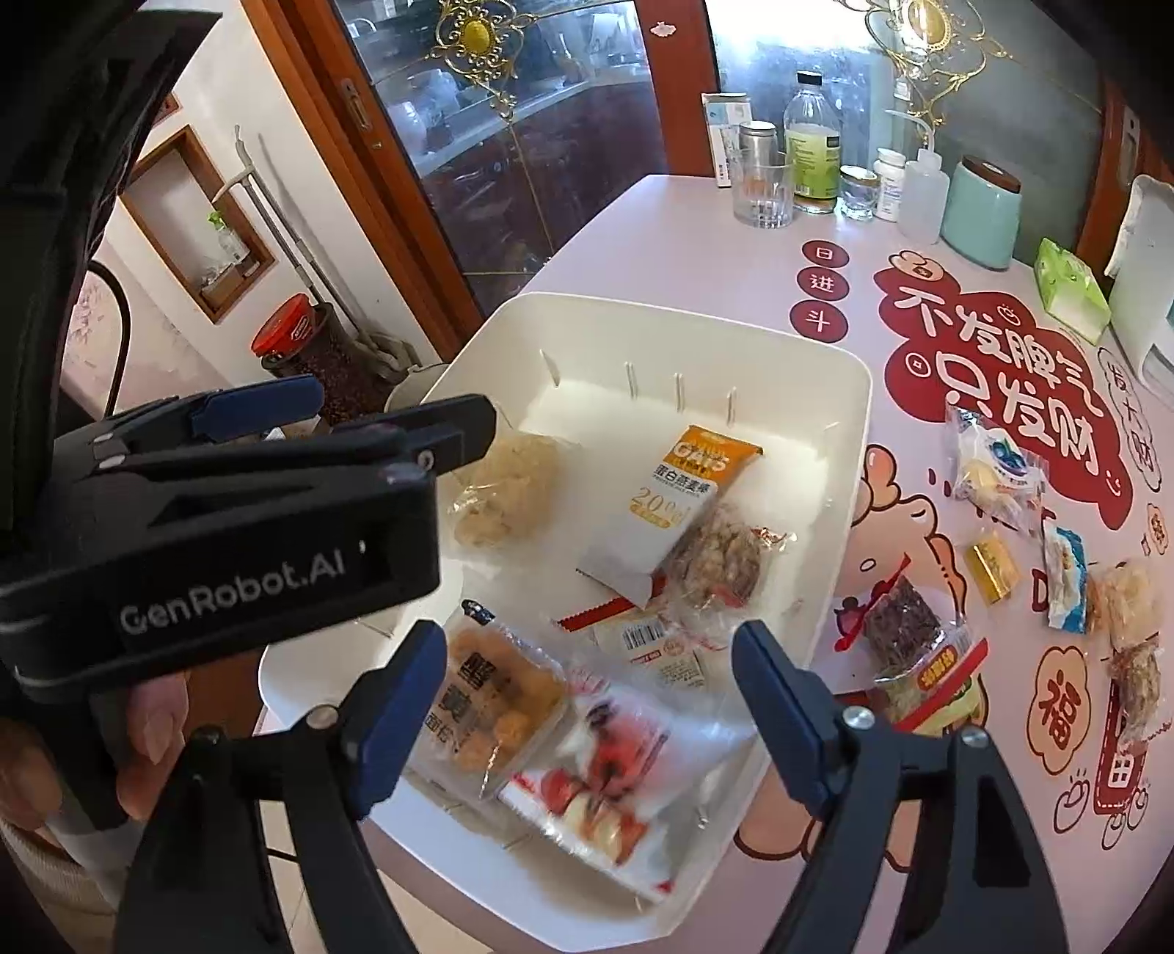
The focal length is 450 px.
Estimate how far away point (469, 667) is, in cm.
20.9
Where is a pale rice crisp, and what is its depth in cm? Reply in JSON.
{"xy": [500, 492], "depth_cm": 27.3}
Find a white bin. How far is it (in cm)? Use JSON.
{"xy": [844, 412], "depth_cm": 22.4}
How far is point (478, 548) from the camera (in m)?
0.292
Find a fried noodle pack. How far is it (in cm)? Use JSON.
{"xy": [492, 705], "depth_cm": 19.8}
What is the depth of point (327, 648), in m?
0.232
